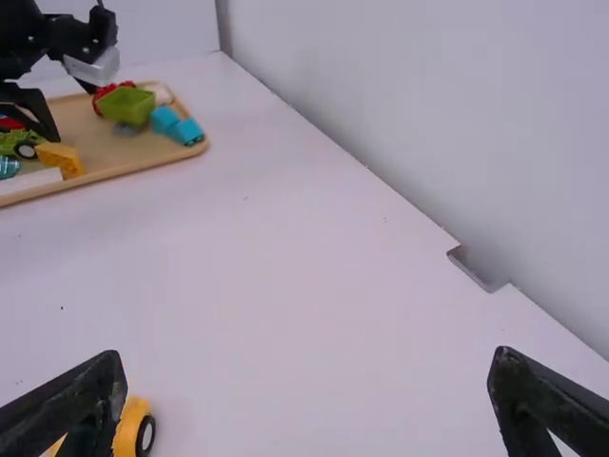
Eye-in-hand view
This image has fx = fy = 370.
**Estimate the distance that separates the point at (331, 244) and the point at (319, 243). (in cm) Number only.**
1.4

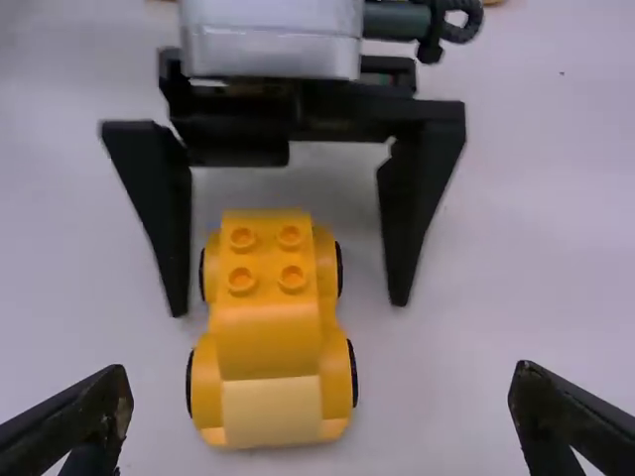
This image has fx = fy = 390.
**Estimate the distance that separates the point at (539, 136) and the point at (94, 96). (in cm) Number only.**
31.3

